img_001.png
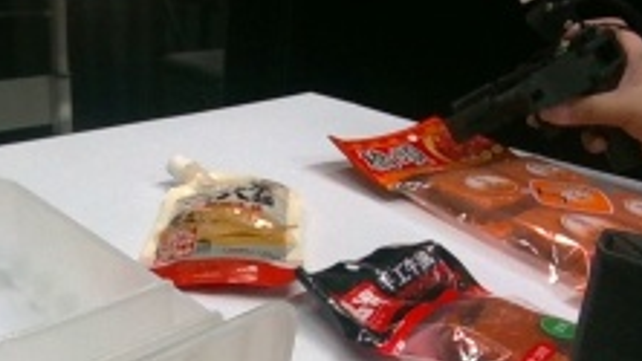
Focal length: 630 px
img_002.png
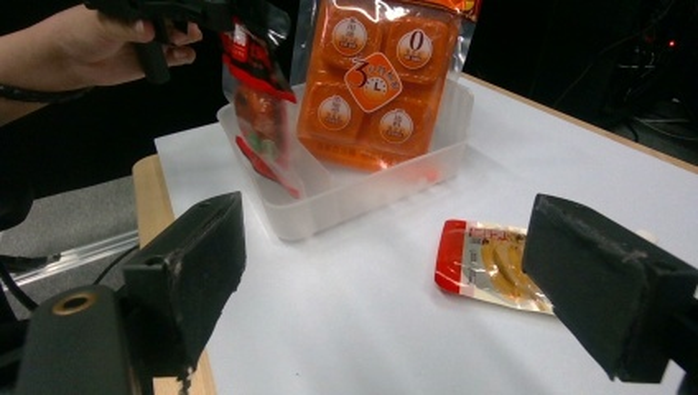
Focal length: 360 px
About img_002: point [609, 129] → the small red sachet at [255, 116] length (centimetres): 184
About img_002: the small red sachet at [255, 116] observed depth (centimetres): 28
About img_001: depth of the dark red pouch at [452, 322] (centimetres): 30
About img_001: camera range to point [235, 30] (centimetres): 167
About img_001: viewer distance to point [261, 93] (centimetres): 171
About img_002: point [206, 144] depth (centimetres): 49
